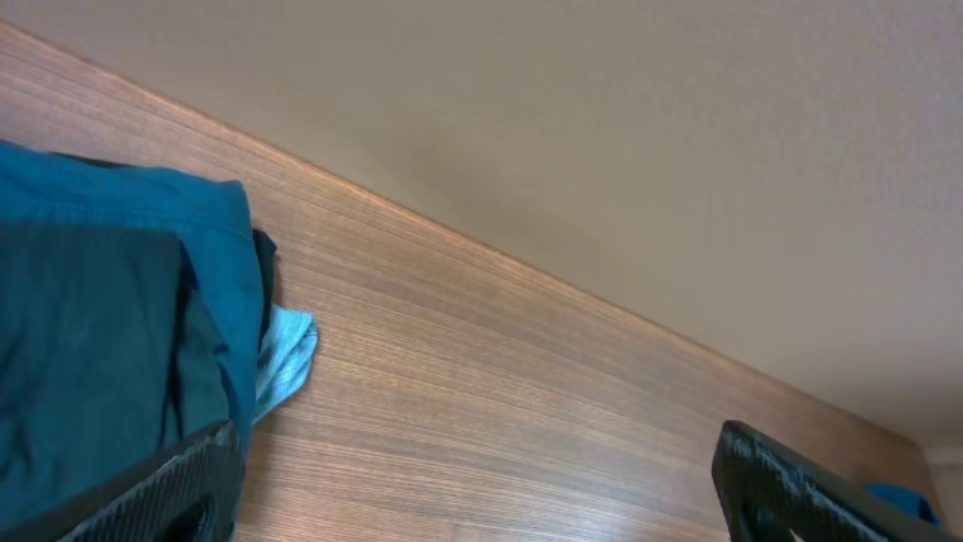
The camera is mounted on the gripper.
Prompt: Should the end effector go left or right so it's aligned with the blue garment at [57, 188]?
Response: left

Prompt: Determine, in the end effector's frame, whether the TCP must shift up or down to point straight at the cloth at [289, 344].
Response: down

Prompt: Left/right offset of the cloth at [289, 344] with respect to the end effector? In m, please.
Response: left by 0.142 metres

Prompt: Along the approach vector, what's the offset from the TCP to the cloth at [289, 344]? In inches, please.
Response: approximately 9.1 inches

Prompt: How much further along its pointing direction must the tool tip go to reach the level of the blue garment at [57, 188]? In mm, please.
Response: approximately 195 millimetres

